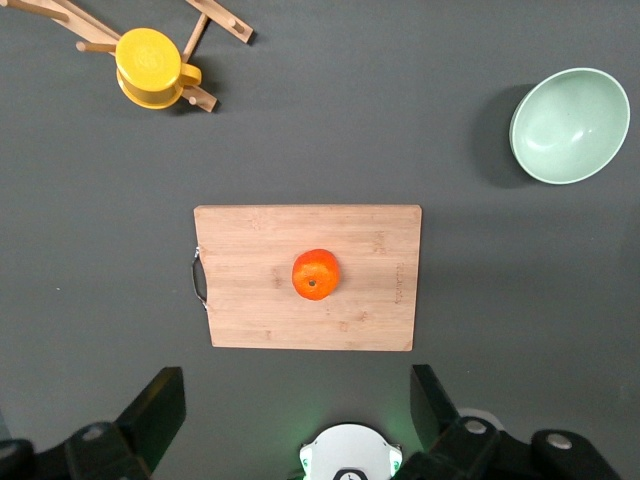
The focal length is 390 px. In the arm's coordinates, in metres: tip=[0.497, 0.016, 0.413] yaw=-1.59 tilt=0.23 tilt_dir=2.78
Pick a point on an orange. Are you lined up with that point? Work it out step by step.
Orange: pixel (316, 269)
Where the gripper would land: (337, 199)
Error right in the image ≈ -0.027 m
Error up in the image ≈ -0.085 m
Image right, in the arm's axes = (cos(yaw), sin(yaw)) = (cos(-1.59), sin(-1.59)) = (-0.019, -1.000)
Image up, in the arm's axes = (-sin(yaw), cos(yaw)) = (1.000, -0.019)
Move = error right × image right + error up × image up = -0.027 × (-0.019, -1.000) + (-0.085) × (1.000, -0.019) = (-0.084, 0.029) m
Goal = tip + move = (0.497, 0.016) + (-0.084, 0.029) = (0.413, 0.045) m
Length of the move = √((-0.084)² + 0.029²) = 0.089 m
Lined up (within 0.02 m)? 0.089 ≥ 0.02, so no
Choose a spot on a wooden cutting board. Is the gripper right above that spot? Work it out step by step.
Wooden cutting board: pixel (250, 245)
Where the gripper would land: (337, 199)
Error right in the image ≈ -0.132 m
Error up in the image ≈ -0.068 m
Image right, in the arm's axes = (cos(yaw), sin(yaw)) = (cos(-1.59), sin(-1.59)) = (-0.019, -1.000)
Image up, in the arm's axes = (-sin(yaw), cos(yaw)) = (1.000, -0.019)
Move = error right × image right + error up × image up = -0.132 × (-0.019, -1.000) + (-0.068) × (1.000, -0.019) = (-0.065, 0.133) m
Goal = tip + move = (0.497, 0.016) + (-0.065, 0.133) = (0.432, 0.149) m
Length of the move = √((-0.065)² + 0.133²) = 0.148 m
Lined up (within 0.02 m)? 0.148 ≥ 0.02, so no
